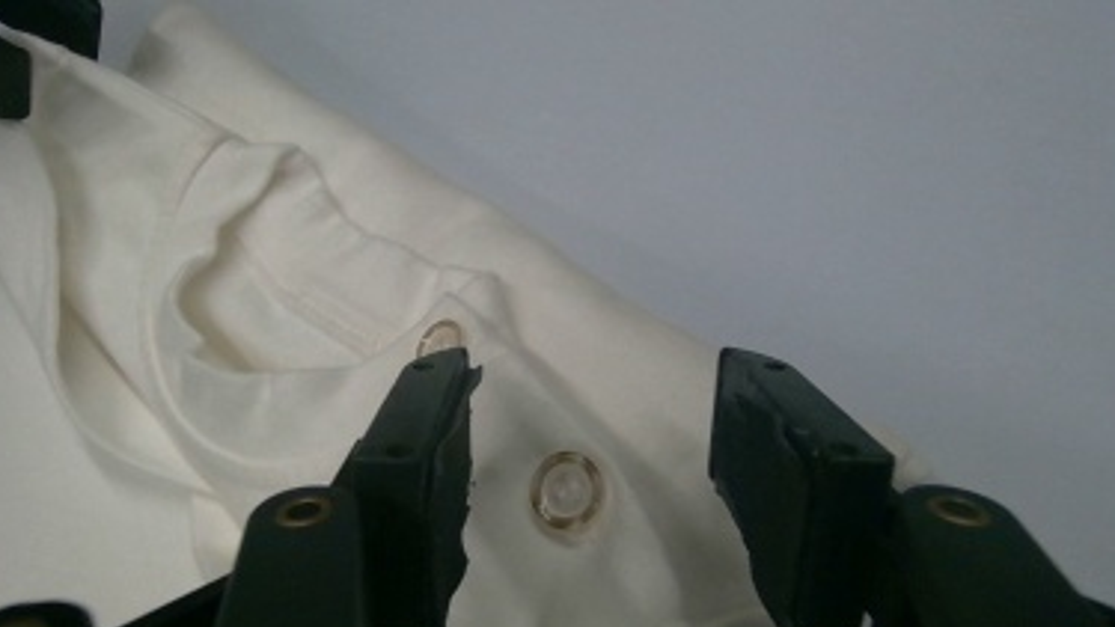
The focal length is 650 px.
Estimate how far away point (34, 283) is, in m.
0.18
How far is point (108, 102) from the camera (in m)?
0.19
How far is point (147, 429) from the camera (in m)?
0.16
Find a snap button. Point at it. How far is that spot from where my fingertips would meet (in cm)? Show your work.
Where the fingertips would meet: at (591, 393), depth ≈ 11.2 cm
Snap button: at (569, 491), depth ≈ 11.7 cm
Forward = object depth − fingertip depth = 11.7 − 11.2 = 0.5 cm
Right of the fingertips ≈ -0.4 cm
Down from the fingertips ≈ 1.8 cm
Total distance = √(forward² + right² + down²) = √(0.5² + (-0.4)² + 1.8²) = 1.9 cm
